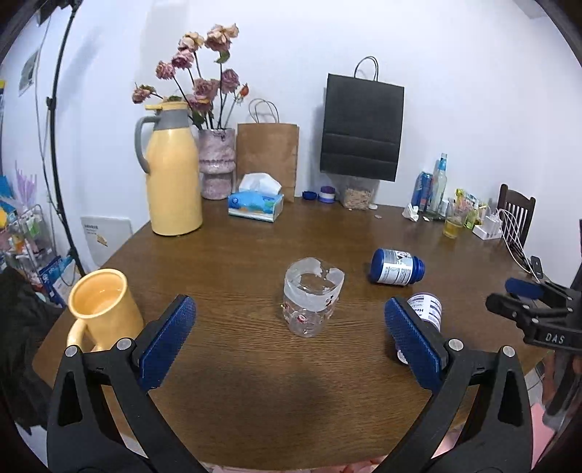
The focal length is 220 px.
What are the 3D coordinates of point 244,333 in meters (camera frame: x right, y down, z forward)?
(-0.060, 0.136, 0.274)

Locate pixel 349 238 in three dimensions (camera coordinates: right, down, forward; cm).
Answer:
(15.1, 1.7, 55.2)

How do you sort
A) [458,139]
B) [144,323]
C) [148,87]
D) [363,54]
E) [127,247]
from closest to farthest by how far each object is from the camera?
1. [144,323]
2. [127,247]
3. [148,87]
4. [363,54]
5. [458,139]

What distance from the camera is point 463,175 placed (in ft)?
2.517

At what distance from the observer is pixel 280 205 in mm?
642

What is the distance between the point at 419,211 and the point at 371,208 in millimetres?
239

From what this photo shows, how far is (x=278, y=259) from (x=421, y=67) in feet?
2.871

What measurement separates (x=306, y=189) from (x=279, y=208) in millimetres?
229

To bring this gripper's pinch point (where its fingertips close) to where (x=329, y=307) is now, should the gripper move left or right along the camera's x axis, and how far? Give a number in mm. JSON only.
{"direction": "right", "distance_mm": 46}

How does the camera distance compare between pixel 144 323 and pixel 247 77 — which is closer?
pixel 144 323

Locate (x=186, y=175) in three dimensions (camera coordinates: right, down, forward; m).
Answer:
(-0.231, -0.124, 0.454)

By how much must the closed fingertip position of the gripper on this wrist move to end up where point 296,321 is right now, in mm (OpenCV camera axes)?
(8, 76, 131)

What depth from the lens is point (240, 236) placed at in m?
0.512

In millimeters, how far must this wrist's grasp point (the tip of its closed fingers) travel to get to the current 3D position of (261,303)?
217

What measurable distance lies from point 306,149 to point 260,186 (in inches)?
10.20

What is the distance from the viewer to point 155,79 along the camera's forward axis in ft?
1.968

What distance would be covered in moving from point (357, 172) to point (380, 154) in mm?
95

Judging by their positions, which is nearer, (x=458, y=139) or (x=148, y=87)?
(x=148, y=87)

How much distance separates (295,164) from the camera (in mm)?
728

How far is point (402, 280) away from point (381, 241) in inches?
8.17

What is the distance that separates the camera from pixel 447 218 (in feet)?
2.024

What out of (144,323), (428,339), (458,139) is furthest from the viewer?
(458,139)

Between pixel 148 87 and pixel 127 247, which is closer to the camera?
pixel 127 247

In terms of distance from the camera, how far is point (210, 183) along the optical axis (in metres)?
0.698

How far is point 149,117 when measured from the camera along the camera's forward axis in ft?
1.168

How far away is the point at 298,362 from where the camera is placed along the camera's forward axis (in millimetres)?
241

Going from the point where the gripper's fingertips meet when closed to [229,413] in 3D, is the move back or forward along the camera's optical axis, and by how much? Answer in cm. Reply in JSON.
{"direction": "forward", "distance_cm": 3.9}
